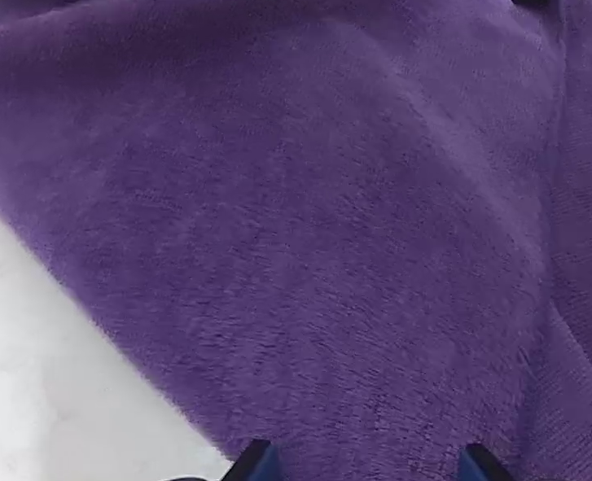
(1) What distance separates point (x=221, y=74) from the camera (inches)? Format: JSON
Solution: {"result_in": 8.5}
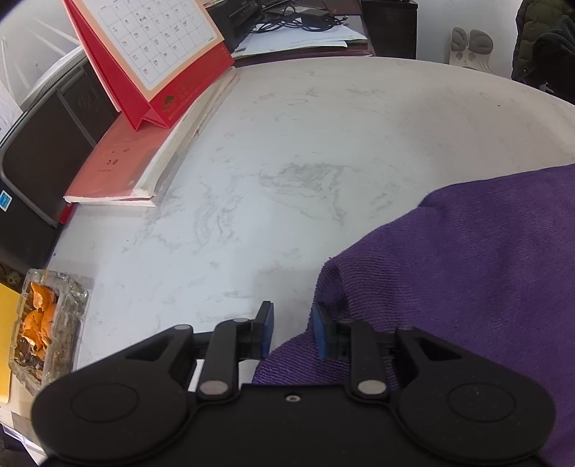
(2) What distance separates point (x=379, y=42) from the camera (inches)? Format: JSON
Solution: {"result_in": 44.8}
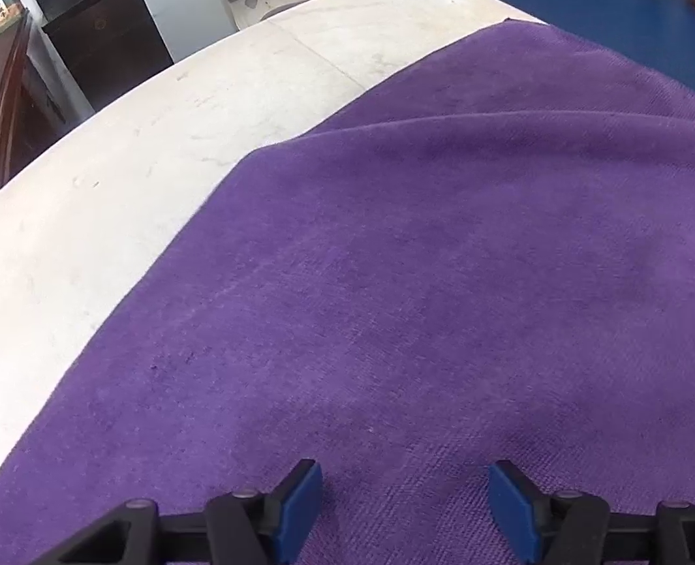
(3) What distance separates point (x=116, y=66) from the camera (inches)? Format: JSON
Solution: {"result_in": 52.6}
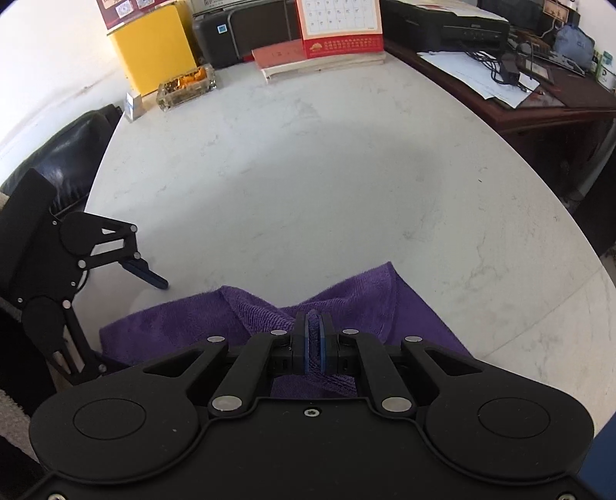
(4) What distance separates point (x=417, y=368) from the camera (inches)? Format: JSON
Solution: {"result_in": 2.9}
